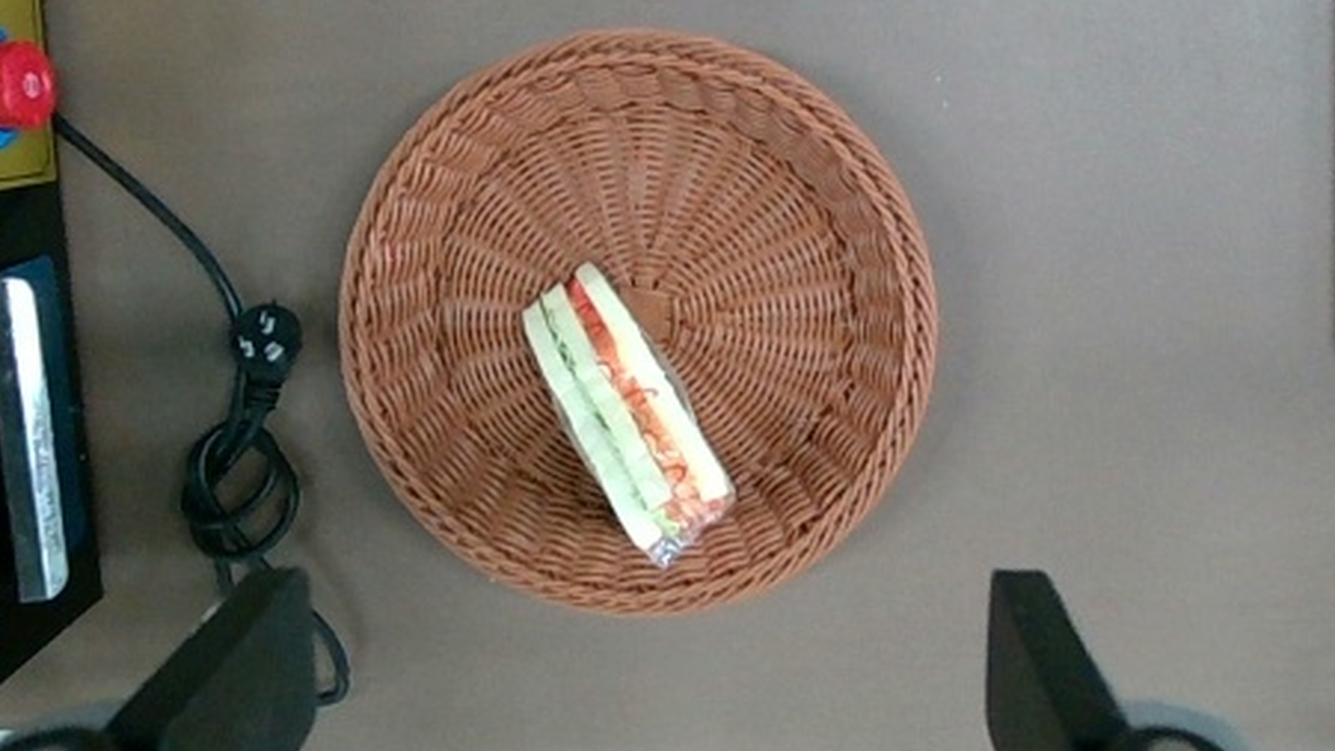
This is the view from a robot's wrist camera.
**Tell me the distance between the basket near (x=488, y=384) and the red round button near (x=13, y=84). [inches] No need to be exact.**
10

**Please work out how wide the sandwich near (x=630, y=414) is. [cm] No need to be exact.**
5

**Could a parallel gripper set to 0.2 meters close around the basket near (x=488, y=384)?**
no

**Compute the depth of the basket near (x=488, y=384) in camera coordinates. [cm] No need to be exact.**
61

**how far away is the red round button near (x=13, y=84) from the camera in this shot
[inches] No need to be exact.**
20

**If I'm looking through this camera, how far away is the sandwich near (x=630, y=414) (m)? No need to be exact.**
0.53

